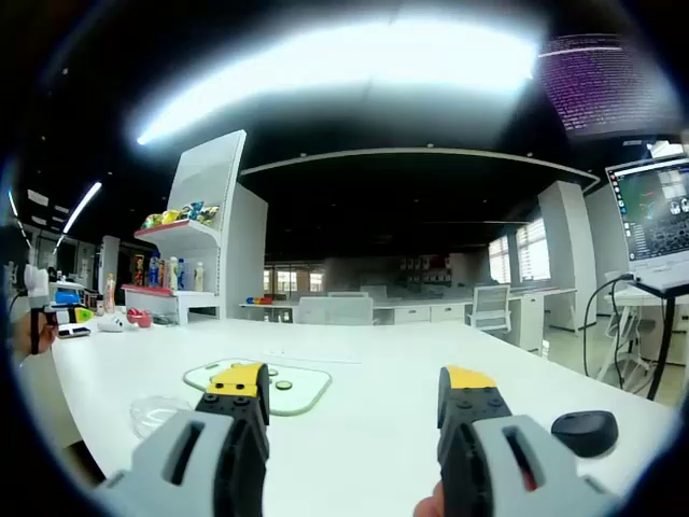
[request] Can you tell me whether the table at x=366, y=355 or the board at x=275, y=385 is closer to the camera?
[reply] It's the board.
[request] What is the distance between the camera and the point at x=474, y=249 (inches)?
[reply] Roughly 177.0 in.
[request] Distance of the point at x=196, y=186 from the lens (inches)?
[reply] I'd say 51.0 in.
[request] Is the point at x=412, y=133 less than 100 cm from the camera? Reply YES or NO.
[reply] NO.
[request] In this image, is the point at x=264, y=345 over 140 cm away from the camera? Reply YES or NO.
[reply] NO.
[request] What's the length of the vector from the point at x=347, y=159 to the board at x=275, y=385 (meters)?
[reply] It's about 3.231 m.
